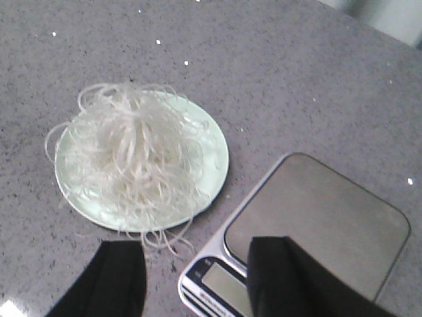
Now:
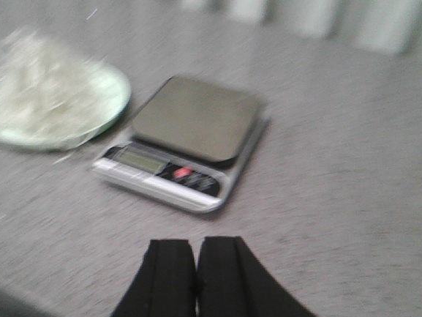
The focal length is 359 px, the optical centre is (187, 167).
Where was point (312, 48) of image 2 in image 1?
out of view
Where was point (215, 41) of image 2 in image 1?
[358, 70]
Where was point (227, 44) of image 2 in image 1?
[373, 79]
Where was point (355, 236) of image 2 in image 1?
out of view
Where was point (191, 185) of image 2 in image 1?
out of view
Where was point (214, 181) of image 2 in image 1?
out of view
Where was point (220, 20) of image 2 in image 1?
[371, 32]
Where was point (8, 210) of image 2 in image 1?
out of view
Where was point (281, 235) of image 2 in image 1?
out of view
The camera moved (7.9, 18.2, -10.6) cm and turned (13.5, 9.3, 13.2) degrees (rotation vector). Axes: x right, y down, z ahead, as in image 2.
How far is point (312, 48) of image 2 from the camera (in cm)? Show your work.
Same point in image 1: out of view, so can't triangulate
Depth ≈ 66.6 cm
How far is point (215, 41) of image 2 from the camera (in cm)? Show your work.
Same point in image 1: (358, 70)
Lens distortion: small
Without the rotation = (358, 70) rotated by (-13.5, -9.3, -13.2) degrees = (271, 133)
Shift in y = 133 − 41 = 92 px
Pixels from centre = 133 − 167 = -34 px
Depth = (focal length × move down − pixels from centre × move ahead) ÷ shift = (359 × 18.2 − (-34) × (-10.6)) ÷ 92 = (6533.8 − 360.4) ÷ 92 = 6173.4 ÷ 92 = 67.1 cm
